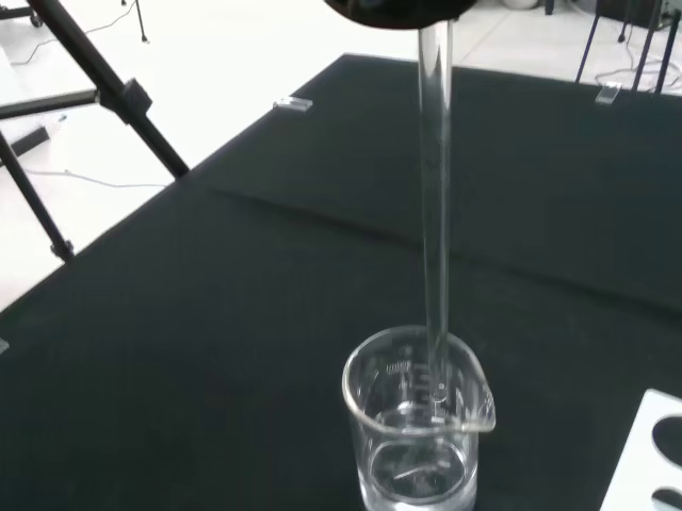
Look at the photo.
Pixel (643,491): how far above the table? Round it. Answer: 0.09 m
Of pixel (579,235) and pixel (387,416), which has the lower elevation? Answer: pixel (579,235)
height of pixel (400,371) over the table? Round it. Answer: 0.07 m
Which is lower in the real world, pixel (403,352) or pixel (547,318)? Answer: pixel (547,318)
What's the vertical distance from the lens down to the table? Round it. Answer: 0.34 m
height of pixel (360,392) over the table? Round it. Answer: 0.08 m
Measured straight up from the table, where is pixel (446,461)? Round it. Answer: 0.03 m
